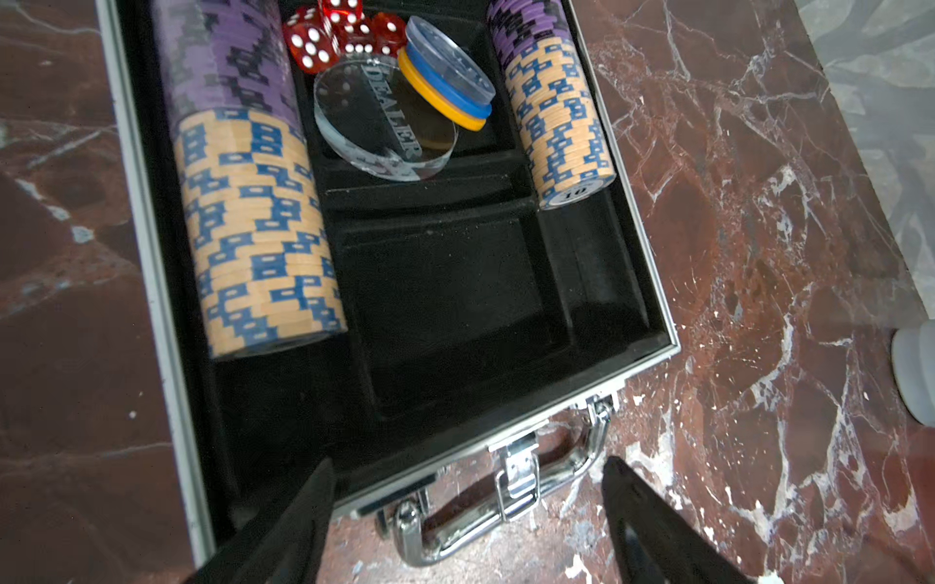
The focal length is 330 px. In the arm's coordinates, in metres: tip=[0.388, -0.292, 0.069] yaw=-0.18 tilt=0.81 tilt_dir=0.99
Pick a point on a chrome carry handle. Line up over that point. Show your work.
Chrome carry handle: at (406, 531)
Spot straight below the gripper: (446, 462)
Error right in the image ≈ -0.006 m
Error up in the image ≈ -0.027 m
Image right, in the arm's axes = (cos(yaw), sin(yaw)) = (cos(-0.18), sin(-0.18)) = (0.984, -0.179)
Image up, in the arm's axes = (-sin(yaw), cos(yaw)) = (0.179, 0.984)
Move = error right * image right + error up * image up = -0.006 * (0.984, -0.179) + (-0.027) * (0.179, 0.984) = (-0.011, -0.025) m
Target = tip + move = (0.388, -0.292) + (-0.011, -0.025) = (0.377, -0.317) m
Length of the move = sqrt((-0.011)^2 + (-0.025)^2) = 0.027 m
Already lined up (within 0.02 m)? 0.027 >= 0.02, so no
